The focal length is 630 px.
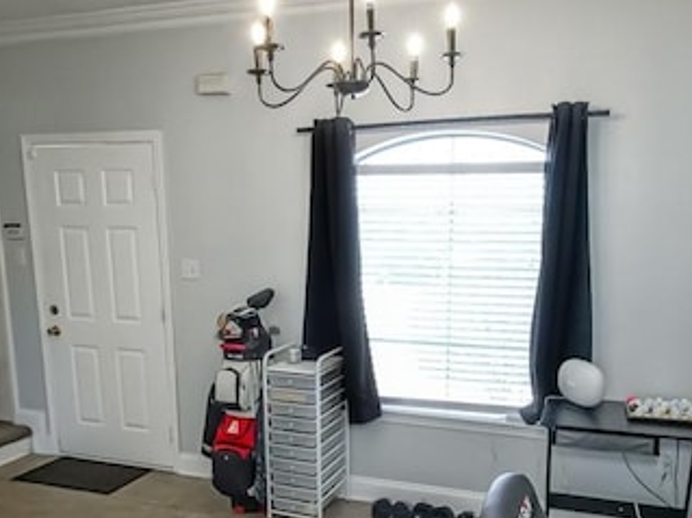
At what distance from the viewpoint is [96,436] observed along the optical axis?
13.8 feet

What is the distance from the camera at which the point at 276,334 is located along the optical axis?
12.0ft

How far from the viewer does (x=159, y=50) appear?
3.84 m

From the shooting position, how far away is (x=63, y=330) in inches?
168

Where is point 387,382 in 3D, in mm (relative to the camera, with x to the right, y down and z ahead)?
(239, 701, 3506)

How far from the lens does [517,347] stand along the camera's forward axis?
10.5 ft

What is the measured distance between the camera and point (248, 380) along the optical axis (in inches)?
135

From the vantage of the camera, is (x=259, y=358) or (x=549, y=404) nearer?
(x=549, y=404)

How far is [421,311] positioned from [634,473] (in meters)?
1.36

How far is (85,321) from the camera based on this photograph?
13.7 ft

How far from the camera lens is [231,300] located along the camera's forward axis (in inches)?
148

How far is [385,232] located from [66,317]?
222cm

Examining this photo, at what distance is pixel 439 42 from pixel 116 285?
2404mm

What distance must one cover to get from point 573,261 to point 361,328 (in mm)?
1137

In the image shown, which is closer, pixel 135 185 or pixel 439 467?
pixel 439 467

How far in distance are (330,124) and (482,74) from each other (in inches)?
31.0

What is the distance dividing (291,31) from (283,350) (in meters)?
1.69

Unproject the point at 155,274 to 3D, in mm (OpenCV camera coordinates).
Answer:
(-1137, 108, 3959)

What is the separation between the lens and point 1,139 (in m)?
4.32

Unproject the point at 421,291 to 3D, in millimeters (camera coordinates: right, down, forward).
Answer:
(416, 182, 3386)
